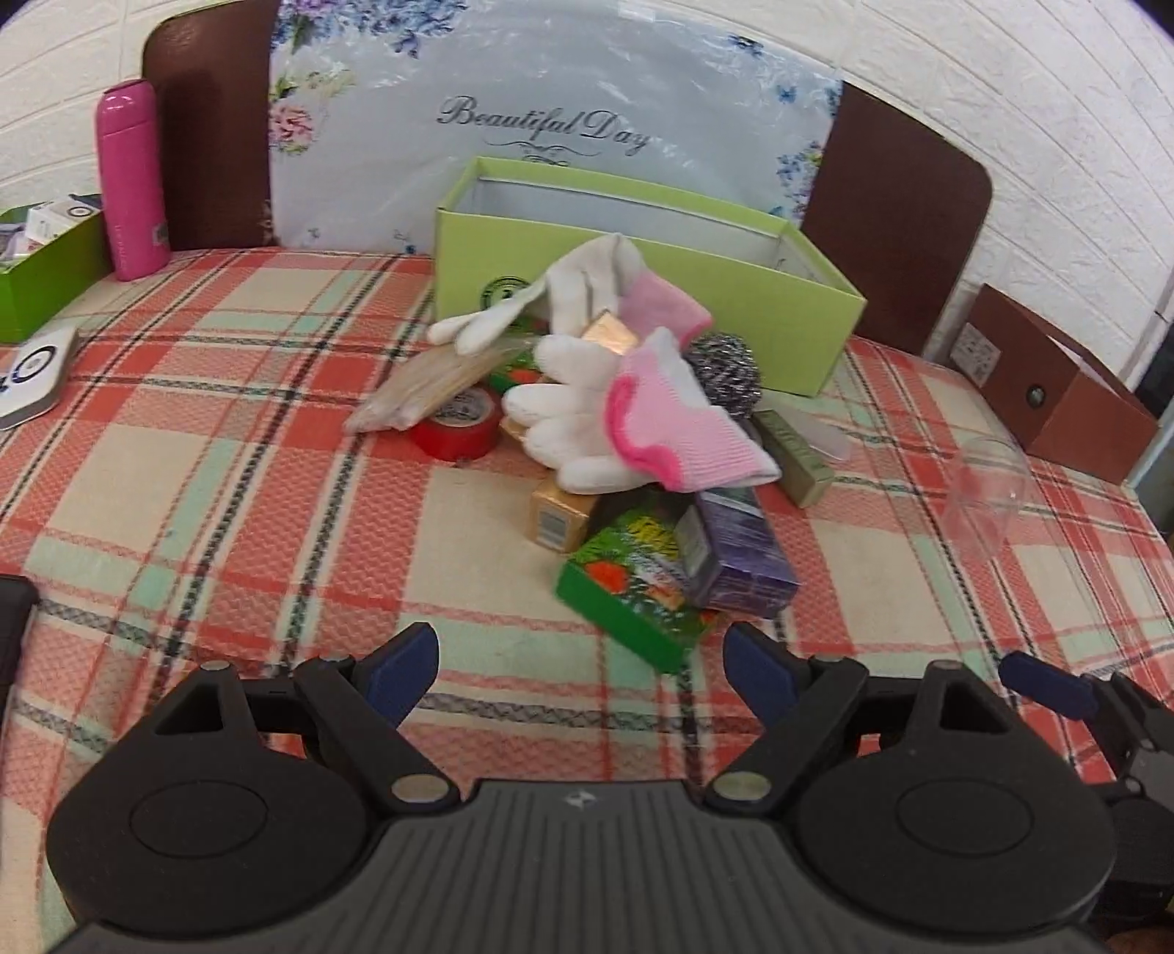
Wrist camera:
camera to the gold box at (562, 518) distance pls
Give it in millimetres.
Approximately 223 millimetres

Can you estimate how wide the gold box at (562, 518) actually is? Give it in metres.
Approximately 0.026 metres

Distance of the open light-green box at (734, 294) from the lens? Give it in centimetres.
Approximately 31.2 centimetres

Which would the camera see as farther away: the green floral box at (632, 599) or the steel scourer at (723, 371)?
The steel scourer

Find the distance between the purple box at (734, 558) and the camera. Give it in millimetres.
Approximately 186 millimetres

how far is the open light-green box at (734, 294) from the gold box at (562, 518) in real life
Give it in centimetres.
Approximately 19.1 centimetres

